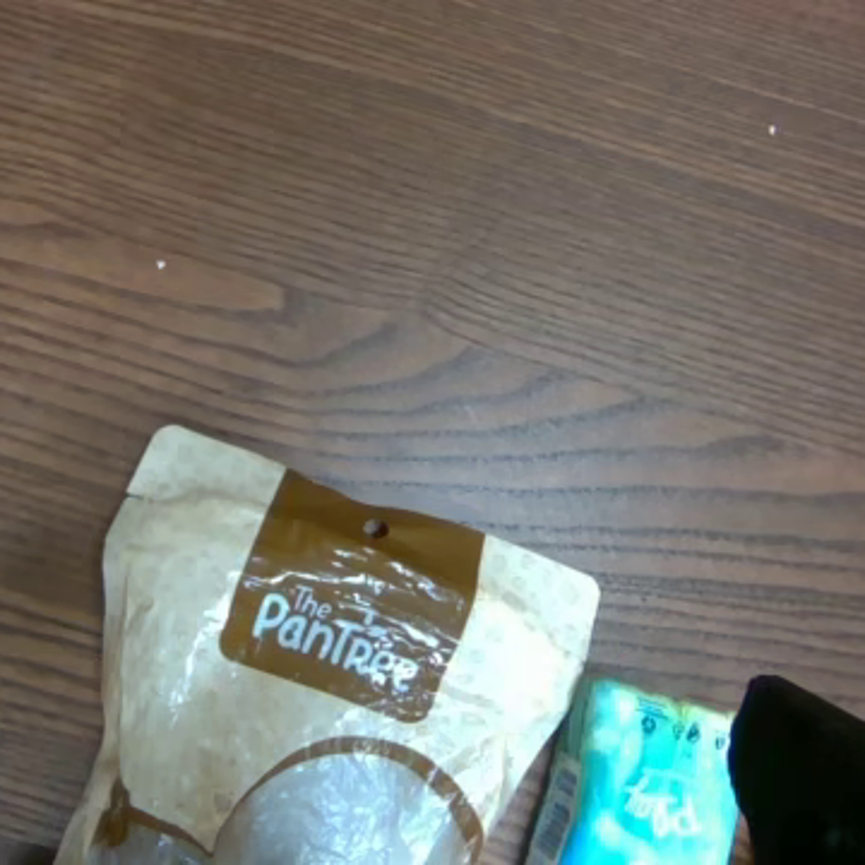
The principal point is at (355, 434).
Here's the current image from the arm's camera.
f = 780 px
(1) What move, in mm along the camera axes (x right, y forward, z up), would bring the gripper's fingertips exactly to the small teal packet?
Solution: (86, 134, -77)
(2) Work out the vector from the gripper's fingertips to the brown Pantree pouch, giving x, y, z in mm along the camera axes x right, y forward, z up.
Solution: (-1, 134, -27)
